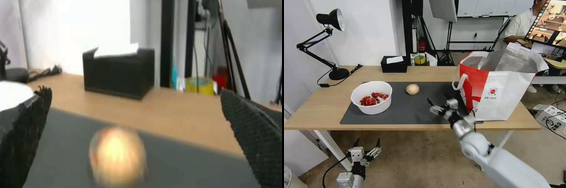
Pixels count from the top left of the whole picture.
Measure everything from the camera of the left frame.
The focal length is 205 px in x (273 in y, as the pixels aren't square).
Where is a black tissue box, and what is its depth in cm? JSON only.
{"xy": [119, 71], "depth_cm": 59.6}
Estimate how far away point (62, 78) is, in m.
0.80
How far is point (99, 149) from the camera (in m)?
0.31
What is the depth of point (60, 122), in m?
0.50
